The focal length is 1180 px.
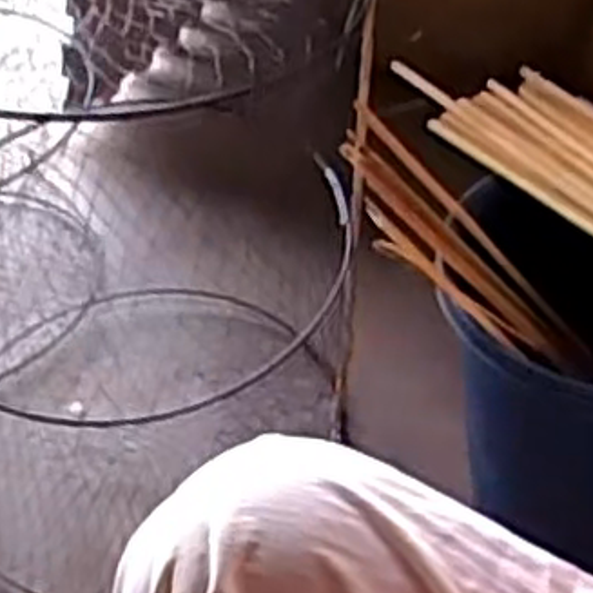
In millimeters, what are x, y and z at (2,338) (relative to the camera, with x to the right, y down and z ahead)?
(-265, 37, 1092)

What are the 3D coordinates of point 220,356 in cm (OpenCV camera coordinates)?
(-7.1, 5.5, 111.7)

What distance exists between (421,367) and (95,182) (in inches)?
13.38

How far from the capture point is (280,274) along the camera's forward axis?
1.116 metres

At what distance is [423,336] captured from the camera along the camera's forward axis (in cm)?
104.2

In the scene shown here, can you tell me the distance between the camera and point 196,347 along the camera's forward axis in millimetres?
1118

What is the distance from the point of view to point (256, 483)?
1.360 ft

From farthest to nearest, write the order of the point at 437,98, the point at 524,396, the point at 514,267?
1. the point at 437,98
2. the point at 514,267
3. the point at 524,396

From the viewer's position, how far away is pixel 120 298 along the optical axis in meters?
1.113

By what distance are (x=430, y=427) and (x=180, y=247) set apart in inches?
11.44

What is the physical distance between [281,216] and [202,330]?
0.131 m

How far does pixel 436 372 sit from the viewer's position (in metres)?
1.032

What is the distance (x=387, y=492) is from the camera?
0.418 meters

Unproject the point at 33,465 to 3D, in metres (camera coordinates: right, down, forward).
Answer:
(-0.206, 0.132, 0.954)

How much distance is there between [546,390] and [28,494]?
0.434 meters

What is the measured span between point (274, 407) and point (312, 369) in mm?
46

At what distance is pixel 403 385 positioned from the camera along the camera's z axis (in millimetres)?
1027

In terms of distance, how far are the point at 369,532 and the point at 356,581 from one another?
0.66 inches

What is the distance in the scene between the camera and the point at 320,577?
390 mm

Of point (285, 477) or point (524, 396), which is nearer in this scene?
point (285, 477)

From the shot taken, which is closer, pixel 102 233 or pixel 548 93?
pixel 548 93

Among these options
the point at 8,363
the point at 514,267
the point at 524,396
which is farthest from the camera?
the point at 8,363

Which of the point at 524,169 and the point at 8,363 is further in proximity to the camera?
the point at 8,363
